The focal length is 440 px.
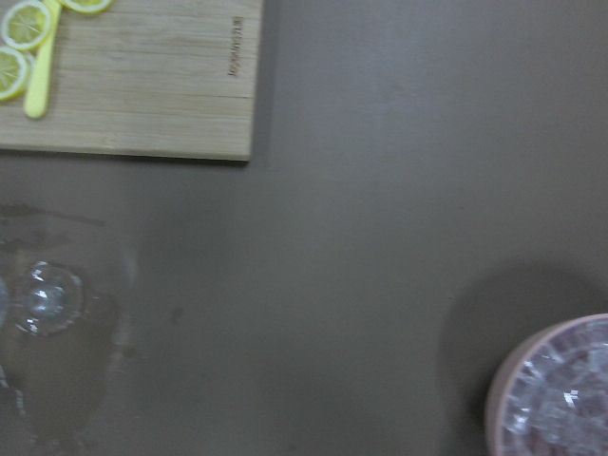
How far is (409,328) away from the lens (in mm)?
444

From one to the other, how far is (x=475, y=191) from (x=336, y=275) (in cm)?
17.2

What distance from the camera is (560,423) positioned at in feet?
1.26

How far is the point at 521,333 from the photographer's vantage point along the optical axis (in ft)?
1.46

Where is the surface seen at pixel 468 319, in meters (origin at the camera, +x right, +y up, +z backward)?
(0.166, -0.095, -0.446)

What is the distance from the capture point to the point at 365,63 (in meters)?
0.48

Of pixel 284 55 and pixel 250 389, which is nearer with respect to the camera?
pixel 250 389

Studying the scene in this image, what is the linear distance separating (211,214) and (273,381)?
18.1 cm

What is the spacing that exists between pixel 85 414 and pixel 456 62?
0.53 m

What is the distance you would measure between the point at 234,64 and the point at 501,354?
407 millimetres

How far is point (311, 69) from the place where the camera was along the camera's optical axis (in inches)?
18.97

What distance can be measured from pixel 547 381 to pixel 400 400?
134 mm

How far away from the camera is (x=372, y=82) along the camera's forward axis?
1.576ft

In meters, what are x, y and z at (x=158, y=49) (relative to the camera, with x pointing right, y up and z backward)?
(-0.156, 0.188, -0.467)

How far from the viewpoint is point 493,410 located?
35.9 cm

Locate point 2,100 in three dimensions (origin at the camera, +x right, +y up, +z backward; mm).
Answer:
(-314, 131, -453)

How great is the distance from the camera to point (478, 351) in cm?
44.2

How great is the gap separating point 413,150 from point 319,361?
9.48 inches

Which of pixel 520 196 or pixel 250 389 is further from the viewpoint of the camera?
pixel 520 196

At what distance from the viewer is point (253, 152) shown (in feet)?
1.54
